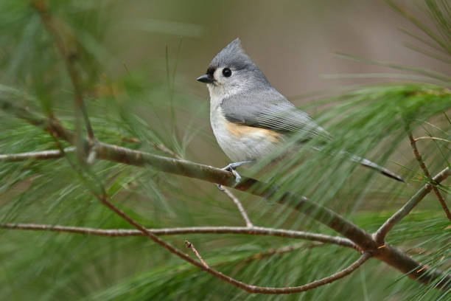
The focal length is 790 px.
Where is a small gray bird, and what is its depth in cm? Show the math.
Location: (256, 112)
Opposite edges: (203, 75), (403, 180)
Span in pixels = sqrt((403 - 203)**2 + (180 - 75)**2) = 226 px
True span ~ 14.2 cm
Distance from the camera = focal length * true span / span in pixels = 790 * 14.2 / 226 = 49.6 cm
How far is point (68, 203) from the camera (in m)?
0.368
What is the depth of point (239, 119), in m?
0.489
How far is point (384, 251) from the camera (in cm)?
37.4
